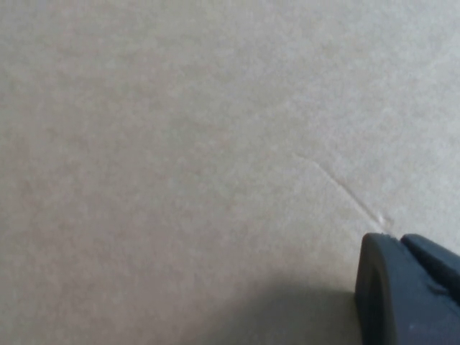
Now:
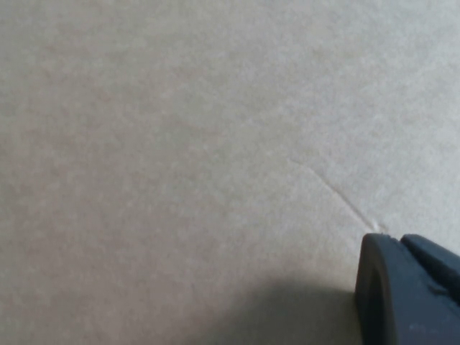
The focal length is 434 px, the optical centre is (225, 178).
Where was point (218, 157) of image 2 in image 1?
[223, 152]
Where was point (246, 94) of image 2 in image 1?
[253, 90]
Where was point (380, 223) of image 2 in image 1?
[385, 217]
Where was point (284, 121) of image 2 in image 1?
[291, 116]
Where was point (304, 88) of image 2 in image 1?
[311, 83]
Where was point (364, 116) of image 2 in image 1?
[372, 109]
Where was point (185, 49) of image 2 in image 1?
[194, 48]
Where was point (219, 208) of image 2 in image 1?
[223, 202]
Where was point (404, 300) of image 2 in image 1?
on the gripper
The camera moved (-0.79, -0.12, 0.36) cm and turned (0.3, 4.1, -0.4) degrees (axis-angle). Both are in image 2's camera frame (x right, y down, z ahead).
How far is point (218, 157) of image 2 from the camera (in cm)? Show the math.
Match in image 1: (223, 152)
Lens distortion: small
Without the rotation = (223, 152) rotated by (-0.3, -4.1, 0.4) degrees = (192, 154)
Parallax in x = 192 - 218 = -26 px
Pixels from centre = 192 - 225 = -33 px
Depth = (focal length · move right - pixels from centre · move ahead) / parallax = (434 · (-0.79) - (-33) · 0.36) / (-26) = (-342.86 - (-11.88)) / (-26) = -330.98 / (-26) = 12.7 cm
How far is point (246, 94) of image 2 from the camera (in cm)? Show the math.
Match in image 1: (253, 90)
Lens distortion: small
Without the rotation = (253, 90) rotated by (-0.3, -4.1, 0.4) degrees = (222, 93)
Parallax in x = 222 - 246 = -24 px
Pixels from centre = 222 - 225 = -3 px
Depth = (focal length · move right - pixels from centre · move ahead) / parallax = (434 · (-0.79) - (-3) · 0.36) / (-24) = (-342.86 - (-1.08)) / (-24) = -341.78 / (-24) = 14.2 cm
